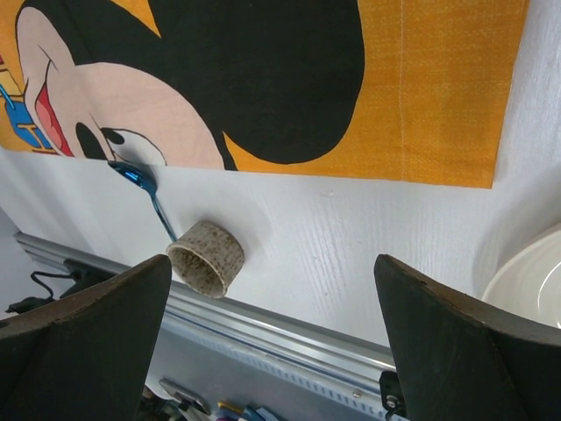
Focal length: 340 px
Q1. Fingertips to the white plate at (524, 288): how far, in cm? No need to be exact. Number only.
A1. 16

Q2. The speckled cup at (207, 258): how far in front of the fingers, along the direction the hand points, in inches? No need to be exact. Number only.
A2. 3

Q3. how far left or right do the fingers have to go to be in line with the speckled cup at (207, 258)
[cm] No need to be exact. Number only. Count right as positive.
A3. -6

